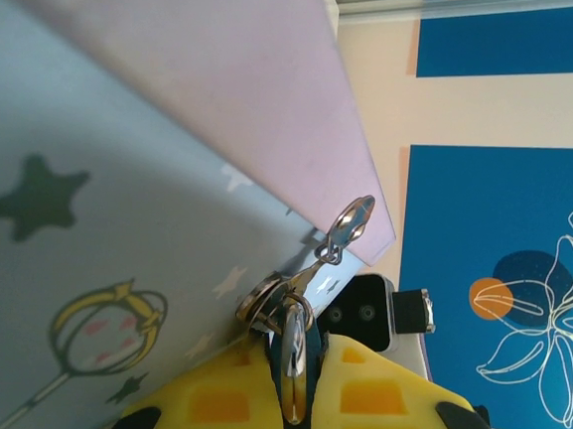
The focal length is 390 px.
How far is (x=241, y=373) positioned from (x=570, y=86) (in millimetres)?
682

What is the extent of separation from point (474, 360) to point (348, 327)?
0.471 meters

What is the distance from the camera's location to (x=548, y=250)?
0.554 m

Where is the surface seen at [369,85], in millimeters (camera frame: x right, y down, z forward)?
(141, -217, 656)

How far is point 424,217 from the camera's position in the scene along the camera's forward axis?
2.017 ft

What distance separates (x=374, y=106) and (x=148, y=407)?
25.51 inches

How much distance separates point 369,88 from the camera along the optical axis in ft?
2.152

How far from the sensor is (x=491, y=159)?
1.932 ft

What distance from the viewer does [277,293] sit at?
0.261 ft

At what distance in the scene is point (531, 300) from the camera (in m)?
0.556

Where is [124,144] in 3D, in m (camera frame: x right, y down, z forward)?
(-0.017, -0.007, 0.041)

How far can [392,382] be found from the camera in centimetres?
7.0

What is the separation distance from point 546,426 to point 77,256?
2.269ft

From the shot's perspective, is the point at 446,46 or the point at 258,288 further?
the point at 446,46

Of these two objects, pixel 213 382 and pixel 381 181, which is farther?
pixel 381 181

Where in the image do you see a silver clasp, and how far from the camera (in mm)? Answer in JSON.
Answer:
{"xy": [346, 228], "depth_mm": 90}

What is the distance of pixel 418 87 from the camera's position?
63.1 centimetres

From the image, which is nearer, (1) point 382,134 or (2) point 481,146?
(2) point 481,146
